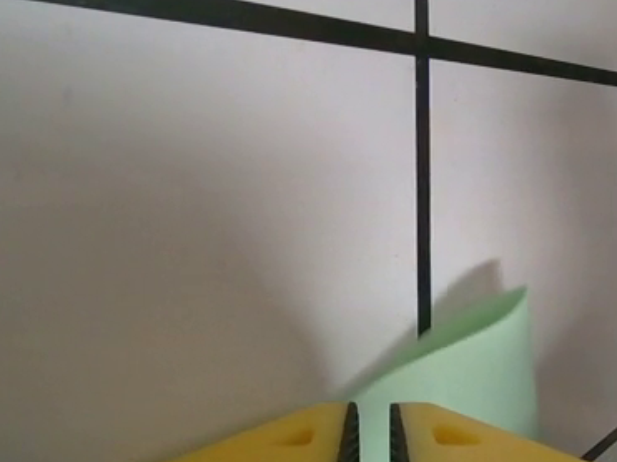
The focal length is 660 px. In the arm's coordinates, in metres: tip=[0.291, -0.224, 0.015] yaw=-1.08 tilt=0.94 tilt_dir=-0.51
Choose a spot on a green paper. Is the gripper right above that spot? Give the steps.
Green paper: at (469, 366)
Spot straight below the gripper: (326, 415)
Gap right in the picture: about 0.038 m
Gap up in the picture: about 0.000 m
Picture right, in the arm's axes = (cos(yaw), sin(yaw)) = (cos(-1.08), sin(-1.08)) = (0.471, -0.882)
Picture up, in the arm's axes = (-sin(yaw), cos(yaw)) = (0.882, 0.471)
Move = gap right * picture right + gap up * picture up = 0.038 * (0.471, -0.882) + 0.000 * (0.882, 0.471) = (0.018, -0.034) m
Goal = tip + move = (0.291, -0.224) + (0.018, -0.034) = (0.309, -0.258) m
Length of the move = sqrt(0.018^2 + (-0.034)^2) = 0.038 m
Lined up (within 0.02 m)? 0.038 >= 0.02, so no
